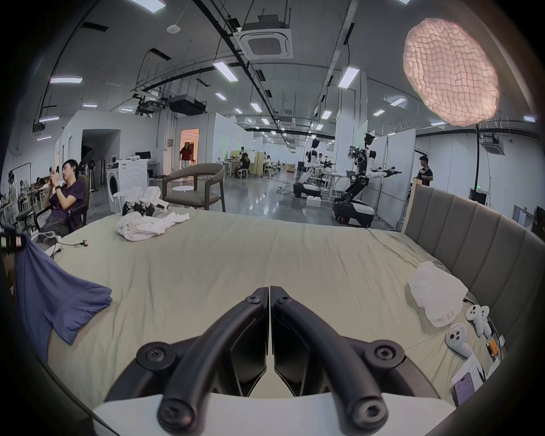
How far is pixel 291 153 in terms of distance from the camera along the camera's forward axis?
7.00 m

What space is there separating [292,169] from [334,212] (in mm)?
4977

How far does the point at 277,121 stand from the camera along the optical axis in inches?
272.74

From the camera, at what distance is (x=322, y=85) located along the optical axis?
4917 mm

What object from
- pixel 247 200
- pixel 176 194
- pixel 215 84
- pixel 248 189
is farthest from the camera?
pixel 215 84

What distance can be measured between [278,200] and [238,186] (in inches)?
78.72

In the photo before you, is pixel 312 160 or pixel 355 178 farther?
pixel 312 160

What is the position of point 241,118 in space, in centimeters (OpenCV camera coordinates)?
(-155.0, -496.9, 696.8)

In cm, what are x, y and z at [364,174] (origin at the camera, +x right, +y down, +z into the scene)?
(144.5, -68.8, 223.0)

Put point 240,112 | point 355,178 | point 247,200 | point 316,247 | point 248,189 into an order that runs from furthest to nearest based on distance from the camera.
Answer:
point 240,112
point 248,189
point 247,200
point 355,178
point 316,247

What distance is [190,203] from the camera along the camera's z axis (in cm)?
128.3

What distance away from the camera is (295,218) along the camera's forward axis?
2.57 meters

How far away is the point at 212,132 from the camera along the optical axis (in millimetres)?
5962

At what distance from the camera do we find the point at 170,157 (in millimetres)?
6235

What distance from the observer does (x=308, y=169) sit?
386.5 centimetres

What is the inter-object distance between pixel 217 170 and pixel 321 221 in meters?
1.73

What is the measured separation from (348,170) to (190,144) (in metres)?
6.77

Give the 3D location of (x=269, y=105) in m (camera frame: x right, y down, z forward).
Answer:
(-0.148, -5.575, 6.707)

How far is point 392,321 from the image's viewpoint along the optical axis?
284mm

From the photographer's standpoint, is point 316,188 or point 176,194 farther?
point 316,188

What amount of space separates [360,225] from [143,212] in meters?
2.70

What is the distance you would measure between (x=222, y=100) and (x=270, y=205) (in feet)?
21.13
